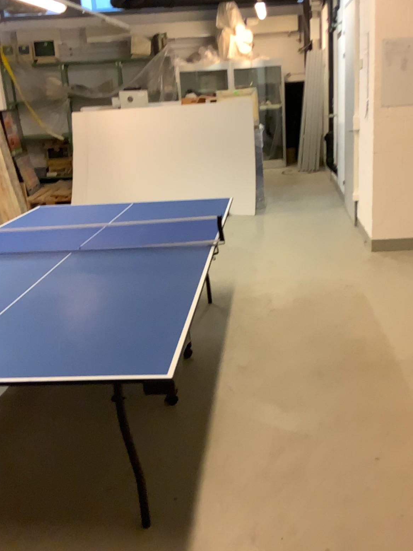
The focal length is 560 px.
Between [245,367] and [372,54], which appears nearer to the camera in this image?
[245,367]

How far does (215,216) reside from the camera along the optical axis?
3074 millimetres

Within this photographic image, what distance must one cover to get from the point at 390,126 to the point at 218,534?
149 inches

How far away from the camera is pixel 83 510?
221cm

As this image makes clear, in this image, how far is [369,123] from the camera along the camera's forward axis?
4782mm

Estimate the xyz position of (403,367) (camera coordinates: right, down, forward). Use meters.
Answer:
(1.07, 0.50, 3.04)

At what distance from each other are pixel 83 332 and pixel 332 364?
1.68 metres

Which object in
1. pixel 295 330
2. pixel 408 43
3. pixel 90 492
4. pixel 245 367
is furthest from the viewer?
pixel 408 43

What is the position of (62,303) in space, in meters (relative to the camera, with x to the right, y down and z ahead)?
(-0.57, 0.11, 2.22)

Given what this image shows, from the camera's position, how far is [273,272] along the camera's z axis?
15.3ft

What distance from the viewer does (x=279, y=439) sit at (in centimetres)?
254

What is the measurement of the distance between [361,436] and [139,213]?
165cm

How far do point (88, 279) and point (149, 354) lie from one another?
2.81 feet

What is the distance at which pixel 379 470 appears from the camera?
229 centimetres

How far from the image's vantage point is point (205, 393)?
2953 mm

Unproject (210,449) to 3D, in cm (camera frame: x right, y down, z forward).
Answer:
(2, 77, 250)

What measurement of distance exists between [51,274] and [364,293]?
2404mm

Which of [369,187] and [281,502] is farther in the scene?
[369,187]

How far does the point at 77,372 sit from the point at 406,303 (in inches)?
110

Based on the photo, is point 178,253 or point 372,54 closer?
point 178,253

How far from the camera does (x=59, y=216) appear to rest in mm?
3469

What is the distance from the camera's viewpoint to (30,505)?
7.44 ft

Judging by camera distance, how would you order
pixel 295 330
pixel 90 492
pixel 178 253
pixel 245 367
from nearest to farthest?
pixel 90 492, pixel 178 253, pixel 245 367, pixel 295 330
